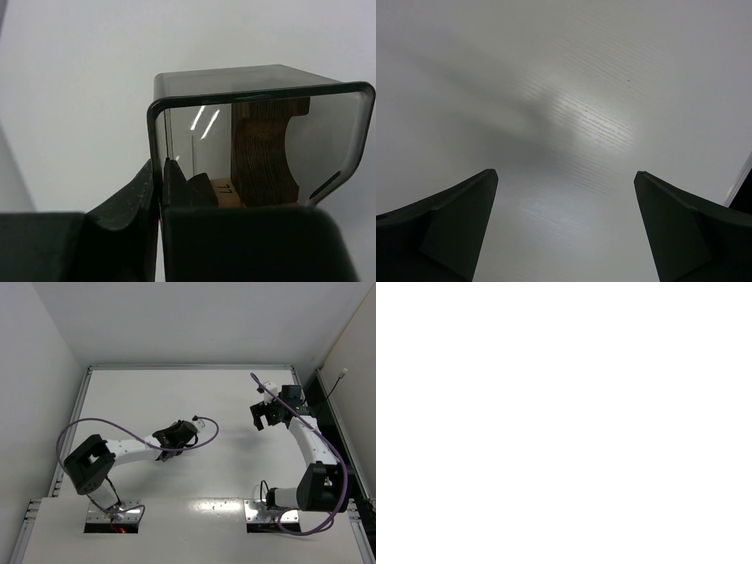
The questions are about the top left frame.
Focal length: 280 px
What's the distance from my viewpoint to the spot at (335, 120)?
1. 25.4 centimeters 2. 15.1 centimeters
2
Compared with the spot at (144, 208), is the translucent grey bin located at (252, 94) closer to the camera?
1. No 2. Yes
1
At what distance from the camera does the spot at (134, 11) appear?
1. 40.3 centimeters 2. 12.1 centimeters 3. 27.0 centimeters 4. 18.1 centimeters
3
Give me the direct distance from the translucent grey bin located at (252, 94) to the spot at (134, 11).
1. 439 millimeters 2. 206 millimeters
2
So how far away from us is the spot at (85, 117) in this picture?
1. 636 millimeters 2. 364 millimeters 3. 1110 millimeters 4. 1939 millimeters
2
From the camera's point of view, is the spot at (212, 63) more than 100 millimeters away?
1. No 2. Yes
2
